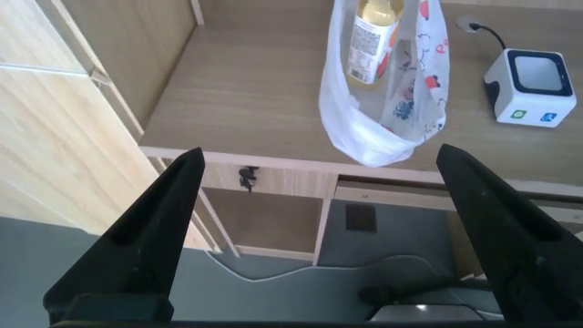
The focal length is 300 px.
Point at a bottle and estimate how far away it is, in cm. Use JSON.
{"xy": [373, 41], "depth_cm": 46.9}
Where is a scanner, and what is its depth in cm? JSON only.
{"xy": [530, 84], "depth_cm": 47.6}
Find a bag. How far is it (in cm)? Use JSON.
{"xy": [383, 91], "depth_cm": 54.4}
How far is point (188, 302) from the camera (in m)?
1.033
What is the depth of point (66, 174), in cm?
69.2
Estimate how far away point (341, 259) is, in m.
1.106
